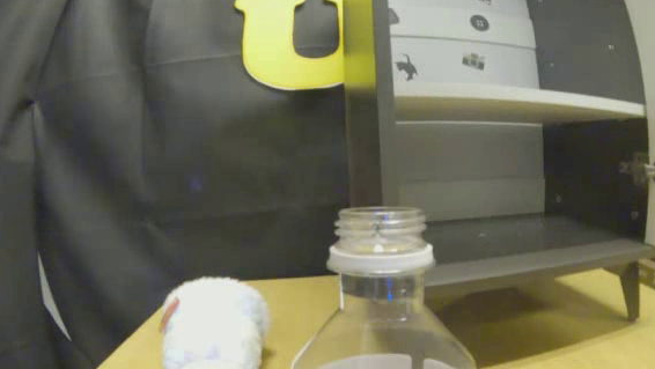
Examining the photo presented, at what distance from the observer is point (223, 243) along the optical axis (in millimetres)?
811

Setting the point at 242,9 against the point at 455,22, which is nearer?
the point at 455,22

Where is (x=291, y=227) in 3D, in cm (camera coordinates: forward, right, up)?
(81.2, -8.2, -10.6)

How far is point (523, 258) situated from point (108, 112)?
908 millimetres

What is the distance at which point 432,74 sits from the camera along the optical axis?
634 millimetres

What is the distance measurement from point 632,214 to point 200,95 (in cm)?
86.9

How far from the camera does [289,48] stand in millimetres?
802

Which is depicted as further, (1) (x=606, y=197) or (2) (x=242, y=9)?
(2) (x=242, y=9)

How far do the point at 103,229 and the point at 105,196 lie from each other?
89mm

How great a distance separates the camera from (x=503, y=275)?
0.336 metres

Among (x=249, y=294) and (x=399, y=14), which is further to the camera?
(x=399, y=14)

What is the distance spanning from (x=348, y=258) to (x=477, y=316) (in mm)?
485

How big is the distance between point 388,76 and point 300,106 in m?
0.495

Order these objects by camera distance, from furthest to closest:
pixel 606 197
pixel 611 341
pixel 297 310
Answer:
pixel 297 310
pixel 606 197
pixel 611 341

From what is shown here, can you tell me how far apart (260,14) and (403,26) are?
0.376m

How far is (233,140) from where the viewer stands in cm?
80.0

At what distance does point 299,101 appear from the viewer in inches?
31.51

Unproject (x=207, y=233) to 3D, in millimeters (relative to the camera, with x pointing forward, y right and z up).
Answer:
(808, -276, -118)

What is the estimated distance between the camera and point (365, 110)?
41.0 centimetres

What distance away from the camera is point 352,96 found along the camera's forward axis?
54.1 cm

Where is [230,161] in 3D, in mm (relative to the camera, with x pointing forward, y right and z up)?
(801, -215, 61)

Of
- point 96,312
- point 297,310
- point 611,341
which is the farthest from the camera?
point 96,312

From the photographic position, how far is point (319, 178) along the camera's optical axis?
0.805 meters
